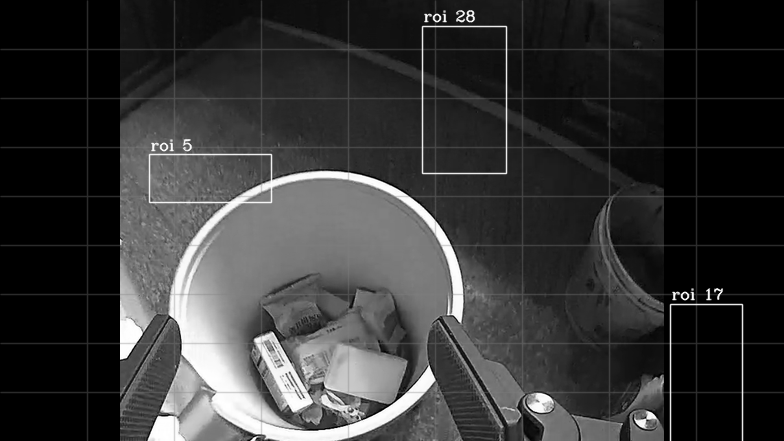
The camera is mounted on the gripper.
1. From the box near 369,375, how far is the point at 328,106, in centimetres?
About 90.8cm, straight-line.
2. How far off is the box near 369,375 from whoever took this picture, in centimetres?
Around 44.5cm.
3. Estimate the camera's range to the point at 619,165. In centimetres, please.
Close to 90.5cm.
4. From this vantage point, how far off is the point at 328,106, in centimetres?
116.7cm.
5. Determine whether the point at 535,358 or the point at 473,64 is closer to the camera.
The point at 535,358, I think.
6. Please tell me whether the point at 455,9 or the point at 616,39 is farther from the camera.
The point at 455,9 is deeper.
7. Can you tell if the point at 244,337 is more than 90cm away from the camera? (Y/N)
N
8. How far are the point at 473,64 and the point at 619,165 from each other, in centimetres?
Close to 46.6cm.
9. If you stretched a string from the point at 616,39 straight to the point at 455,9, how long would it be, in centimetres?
Best guess: 41.9cm.
